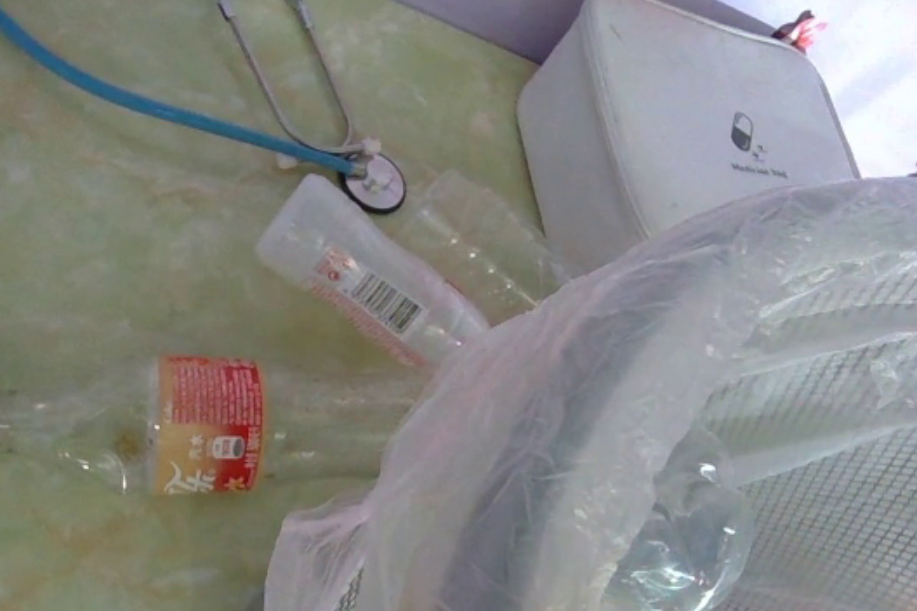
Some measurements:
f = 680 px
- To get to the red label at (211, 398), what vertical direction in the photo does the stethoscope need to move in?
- Down
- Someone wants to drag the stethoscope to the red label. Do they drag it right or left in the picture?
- Left
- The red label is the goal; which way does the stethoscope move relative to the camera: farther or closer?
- Closer
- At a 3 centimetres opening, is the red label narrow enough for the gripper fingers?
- No
